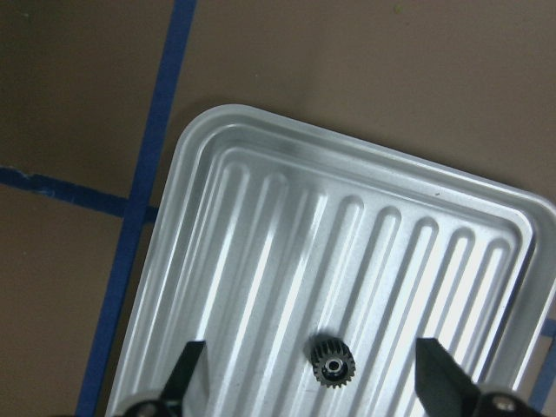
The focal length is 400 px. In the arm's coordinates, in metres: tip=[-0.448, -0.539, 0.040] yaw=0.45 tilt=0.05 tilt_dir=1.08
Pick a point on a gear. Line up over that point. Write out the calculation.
Gear: at (333, 360)
Spot straight below the gripper: (298, 311)
Offset right in the image ~ 0.017 m
Offset up in the image ~ -0.024 m
Image right, in the arm's axes = (cos(yaw), sin(yaw)) = (cos(0.45), sin(0.45)) = (0.900, 0.435)
Image up, in the arm's axes = (-sin(yaw), cos(yaw)) = (-0.435, 0.900)
Move = offset right * image right + offset up * image up = 0.017 * (0.900, 0.435) + (-0.024) * (-0.435, 0.900) = (0.026, -0.014) m
Goal = tip + move = (-0.448, -0.539) + (0.026, -0.014) = (-0.422, -0.553) m
Length of the move = sqrt(0.026**2 + (-0.014)**2) = 0.030 m
Lined up already (within 0.02 m)? 0.030 >= 0.02, so no
